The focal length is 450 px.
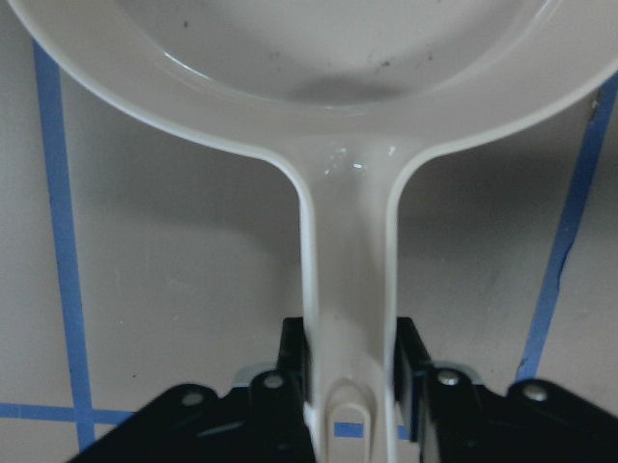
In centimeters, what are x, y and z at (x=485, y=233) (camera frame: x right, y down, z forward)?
(8.0, 0.2, 21.5)

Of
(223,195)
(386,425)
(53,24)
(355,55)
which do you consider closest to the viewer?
(53,24)

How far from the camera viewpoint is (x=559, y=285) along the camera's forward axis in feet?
0.74

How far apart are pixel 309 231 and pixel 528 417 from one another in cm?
8.1

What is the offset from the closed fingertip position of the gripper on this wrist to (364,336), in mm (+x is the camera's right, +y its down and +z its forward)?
(6, 0, 4)

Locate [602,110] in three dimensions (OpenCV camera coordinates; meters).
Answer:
(0.125, -0.053, 0.197)

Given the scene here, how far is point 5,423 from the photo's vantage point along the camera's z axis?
0.25 metres

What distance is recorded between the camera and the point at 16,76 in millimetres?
189

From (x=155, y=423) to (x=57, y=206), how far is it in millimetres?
151

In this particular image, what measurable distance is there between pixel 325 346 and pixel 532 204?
0.402ft

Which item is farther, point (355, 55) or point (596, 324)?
point (596, 324)

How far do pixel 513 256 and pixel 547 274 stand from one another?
0.069 feet

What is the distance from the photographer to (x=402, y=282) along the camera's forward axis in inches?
8.75

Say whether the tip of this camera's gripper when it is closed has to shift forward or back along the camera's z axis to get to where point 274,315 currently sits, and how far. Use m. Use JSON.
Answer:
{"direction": "forward", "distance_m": 0.068}

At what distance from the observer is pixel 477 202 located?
0.689ft

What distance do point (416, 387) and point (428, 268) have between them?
10.8 cm

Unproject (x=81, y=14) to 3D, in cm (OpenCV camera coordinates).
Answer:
(-8.1, -7.4, 15.4)

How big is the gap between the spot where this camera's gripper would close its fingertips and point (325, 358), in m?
0.01

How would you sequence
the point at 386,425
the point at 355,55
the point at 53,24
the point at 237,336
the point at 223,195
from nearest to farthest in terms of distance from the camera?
the point at 53,24
the point at 386,425
the point at 355,55
the point at 223,195
the point at 237,336

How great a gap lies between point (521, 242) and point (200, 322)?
6.41 inches

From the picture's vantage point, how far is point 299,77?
185 millimetres

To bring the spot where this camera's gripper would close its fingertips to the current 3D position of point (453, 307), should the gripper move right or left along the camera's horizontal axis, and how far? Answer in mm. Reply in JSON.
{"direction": "right", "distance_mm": 57}

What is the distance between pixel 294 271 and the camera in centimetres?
22.0

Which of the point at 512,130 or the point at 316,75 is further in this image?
the point at 316,75

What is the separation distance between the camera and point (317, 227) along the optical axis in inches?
6.07

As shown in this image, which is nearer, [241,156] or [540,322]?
[241,156]

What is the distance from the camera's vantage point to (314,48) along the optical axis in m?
0.18
